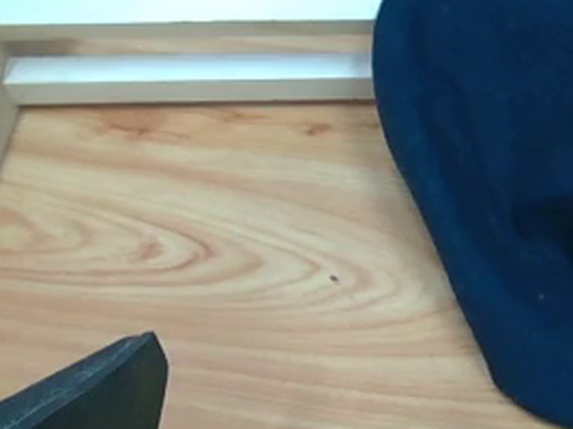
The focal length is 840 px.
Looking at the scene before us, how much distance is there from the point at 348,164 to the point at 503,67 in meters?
0.065

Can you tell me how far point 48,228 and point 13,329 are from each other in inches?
1.57

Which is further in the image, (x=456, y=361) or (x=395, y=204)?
(x=395, y=204)

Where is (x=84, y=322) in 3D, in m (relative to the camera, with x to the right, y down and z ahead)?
(-0.062, 0.034, 0.270)

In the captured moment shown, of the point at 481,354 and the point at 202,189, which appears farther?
the point at 202,189

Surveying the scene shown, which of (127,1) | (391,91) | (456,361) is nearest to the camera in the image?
(456,361)

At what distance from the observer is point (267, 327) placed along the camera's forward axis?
26.1cm

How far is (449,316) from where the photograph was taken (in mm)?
256

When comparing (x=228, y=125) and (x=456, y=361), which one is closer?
(x=456, y=361)

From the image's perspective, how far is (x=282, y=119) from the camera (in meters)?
0.320

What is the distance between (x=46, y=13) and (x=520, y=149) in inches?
6.50

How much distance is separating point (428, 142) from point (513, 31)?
4.7cm

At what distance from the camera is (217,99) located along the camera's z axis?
1.059 ft

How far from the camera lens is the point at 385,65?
0.276 m

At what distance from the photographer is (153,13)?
11.59 inches

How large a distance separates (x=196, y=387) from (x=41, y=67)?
13.8cm

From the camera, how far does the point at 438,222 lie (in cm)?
25.4

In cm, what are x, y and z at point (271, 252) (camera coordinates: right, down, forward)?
(-0.4, 1.3, 28.0)

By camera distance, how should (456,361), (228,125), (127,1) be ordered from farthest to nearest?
(228,125), (127,1), (456,361)

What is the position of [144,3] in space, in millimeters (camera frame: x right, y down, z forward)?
(-47, -71, 297)

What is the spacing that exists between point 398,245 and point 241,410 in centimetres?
7.6

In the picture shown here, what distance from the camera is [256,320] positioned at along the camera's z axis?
0.863 ft

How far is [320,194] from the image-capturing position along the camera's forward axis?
294 mm
